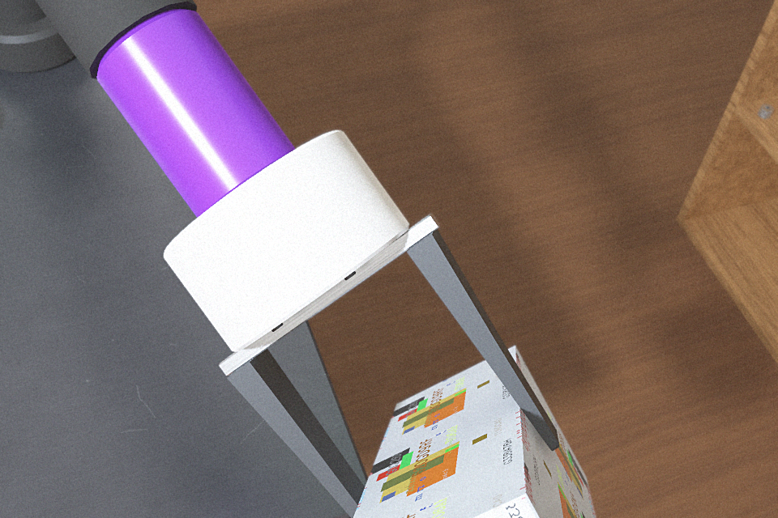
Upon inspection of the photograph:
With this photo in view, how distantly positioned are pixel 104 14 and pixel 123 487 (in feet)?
0.88

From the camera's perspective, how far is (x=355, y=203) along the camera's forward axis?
0.31 metres

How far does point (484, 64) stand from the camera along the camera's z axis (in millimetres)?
1815

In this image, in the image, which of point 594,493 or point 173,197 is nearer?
point 173,197

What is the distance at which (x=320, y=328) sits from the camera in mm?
1378

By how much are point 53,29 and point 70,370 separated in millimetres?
294

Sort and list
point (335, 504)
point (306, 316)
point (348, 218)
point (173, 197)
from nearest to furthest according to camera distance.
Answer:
point (348, 218) < point (306, 316) < point (335, 504) < point (173, 197)

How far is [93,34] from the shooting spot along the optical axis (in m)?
0.31

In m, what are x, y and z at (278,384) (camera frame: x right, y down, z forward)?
(-0.044, 0.050, 0.345)

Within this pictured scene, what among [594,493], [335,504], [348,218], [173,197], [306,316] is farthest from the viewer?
[594,493]

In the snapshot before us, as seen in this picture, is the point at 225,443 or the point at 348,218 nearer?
the point at 348,218

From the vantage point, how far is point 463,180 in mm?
1599

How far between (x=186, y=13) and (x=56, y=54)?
40.6 centimetres

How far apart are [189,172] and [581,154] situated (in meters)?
1.42

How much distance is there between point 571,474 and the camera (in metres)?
0.38

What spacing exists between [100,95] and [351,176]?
424 mm

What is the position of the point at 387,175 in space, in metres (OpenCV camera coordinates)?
(-0.002, -0.155, 1.599)

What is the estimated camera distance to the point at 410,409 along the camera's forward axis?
1.345 feet

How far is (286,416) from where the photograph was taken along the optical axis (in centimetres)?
33.6

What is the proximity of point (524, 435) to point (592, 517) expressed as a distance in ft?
0.29

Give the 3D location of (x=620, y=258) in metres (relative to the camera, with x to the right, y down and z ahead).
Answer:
(0.400, -0.001, 1.494)

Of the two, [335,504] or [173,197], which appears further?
[173,197]

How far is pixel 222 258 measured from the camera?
11.80 inches
